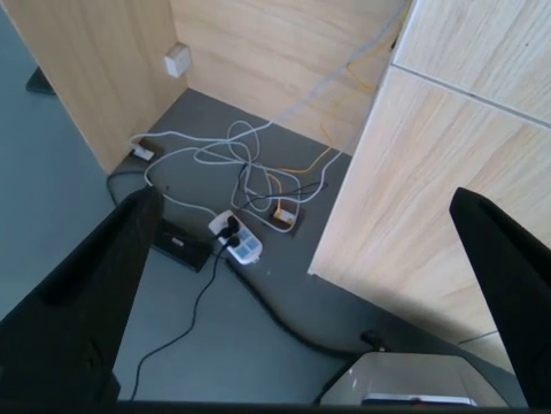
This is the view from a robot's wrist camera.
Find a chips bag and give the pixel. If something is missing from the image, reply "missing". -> missing
Point to the power strip, then give the depth in cm. If something is missing from the image, reply "missing". -> (235, 239), 104 cm
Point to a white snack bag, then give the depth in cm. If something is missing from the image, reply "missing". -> missing
